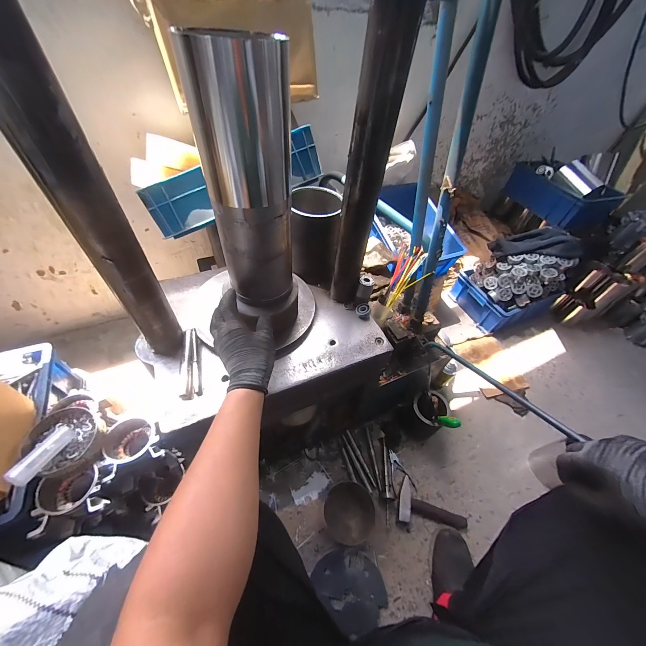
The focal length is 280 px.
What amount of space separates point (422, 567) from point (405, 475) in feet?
0.683

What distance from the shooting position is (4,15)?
0.221 metres

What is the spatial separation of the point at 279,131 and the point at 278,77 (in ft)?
0.166

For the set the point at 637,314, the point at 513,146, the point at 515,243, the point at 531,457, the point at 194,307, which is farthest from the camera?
the point at 513,146

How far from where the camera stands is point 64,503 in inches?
21.58

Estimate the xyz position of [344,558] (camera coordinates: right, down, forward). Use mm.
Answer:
(54, 599, 704)

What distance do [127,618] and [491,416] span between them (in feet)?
3.487

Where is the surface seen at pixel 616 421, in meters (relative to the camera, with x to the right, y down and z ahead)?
(1.061, 0.357, 0.998)

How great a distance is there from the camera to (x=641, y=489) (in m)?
0.290

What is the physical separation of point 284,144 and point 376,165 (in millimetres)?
160

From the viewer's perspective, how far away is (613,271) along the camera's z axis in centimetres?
114.5

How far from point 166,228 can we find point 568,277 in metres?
1.626

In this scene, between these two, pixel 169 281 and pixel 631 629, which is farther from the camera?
pixel 169 281

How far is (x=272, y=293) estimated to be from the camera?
528 millimetres

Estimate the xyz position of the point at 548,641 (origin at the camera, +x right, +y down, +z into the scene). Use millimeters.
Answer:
(289, 407, 354)

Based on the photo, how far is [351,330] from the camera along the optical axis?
0.617m

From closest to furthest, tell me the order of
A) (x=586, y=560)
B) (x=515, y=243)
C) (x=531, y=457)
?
(x=586, y=560)
(x=531, y=457)
(x=515, y=243)

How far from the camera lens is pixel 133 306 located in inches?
17.38

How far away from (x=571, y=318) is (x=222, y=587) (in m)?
1.586

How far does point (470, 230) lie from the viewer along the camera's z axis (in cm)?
139.0

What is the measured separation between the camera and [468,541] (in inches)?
29.30

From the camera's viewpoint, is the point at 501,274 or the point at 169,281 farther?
the point at 501,274
